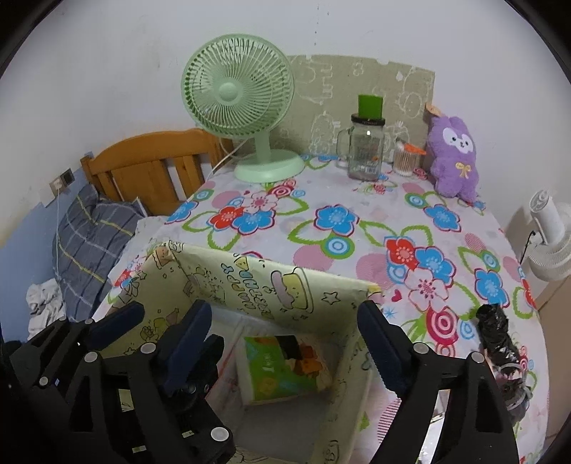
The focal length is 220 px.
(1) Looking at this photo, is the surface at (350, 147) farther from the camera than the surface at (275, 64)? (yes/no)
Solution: Yes.
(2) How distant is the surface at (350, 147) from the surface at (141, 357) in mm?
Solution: Estimated: 465 millimetres.
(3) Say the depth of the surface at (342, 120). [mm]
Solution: Approximately 486 millimetres.
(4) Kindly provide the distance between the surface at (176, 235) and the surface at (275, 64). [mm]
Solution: They're about 340 millimetres apart.
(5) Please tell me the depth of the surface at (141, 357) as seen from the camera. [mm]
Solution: Somewhere near 63 millimetres.
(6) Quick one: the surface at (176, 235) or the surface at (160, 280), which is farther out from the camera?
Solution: the surface at (176, 235)
